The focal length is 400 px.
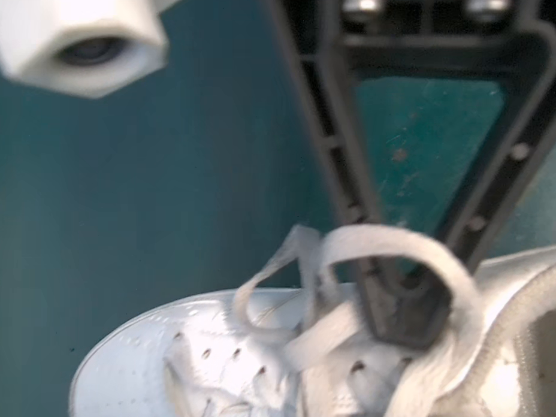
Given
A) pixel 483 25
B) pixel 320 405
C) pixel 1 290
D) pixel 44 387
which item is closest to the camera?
pixel 483 25

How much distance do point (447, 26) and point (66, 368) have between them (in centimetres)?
26.8

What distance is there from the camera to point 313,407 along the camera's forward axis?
4.41 inches

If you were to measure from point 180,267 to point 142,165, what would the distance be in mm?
65

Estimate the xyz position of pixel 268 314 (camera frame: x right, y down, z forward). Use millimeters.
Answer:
(-3, 39, 151)

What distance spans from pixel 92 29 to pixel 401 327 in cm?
9.1

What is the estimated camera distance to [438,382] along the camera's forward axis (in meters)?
0.09

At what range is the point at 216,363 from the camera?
0.485 feet

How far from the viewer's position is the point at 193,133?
0.828ft

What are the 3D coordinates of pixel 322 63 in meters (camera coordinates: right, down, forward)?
(0.009, -0.025, 0.080)

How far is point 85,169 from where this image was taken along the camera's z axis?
0.28 m

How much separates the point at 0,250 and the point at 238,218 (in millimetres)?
172

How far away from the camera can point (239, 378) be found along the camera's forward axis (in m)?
0.14

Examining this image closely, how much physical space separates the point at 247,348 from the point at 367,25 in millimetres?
107

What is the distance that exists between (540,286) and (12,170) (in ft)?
1.05

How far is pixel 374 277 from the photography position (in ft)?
0.29

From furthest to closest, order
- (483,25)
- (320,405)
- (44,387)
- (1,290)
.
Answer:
(1,290) > (44,387) > (320,405) > (483,25)

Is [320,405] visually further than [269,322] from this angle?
No

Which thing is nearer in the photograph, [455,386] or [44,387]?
[455,386]

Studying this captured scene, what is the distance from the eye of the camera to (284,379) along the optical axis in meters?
0.13

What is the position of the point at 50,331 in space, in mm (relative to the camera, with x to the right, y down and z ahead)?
(-141, 73, 261)

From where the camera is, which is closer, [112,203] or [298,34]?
[298,34]

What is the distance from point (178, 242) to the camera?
0.791 ft
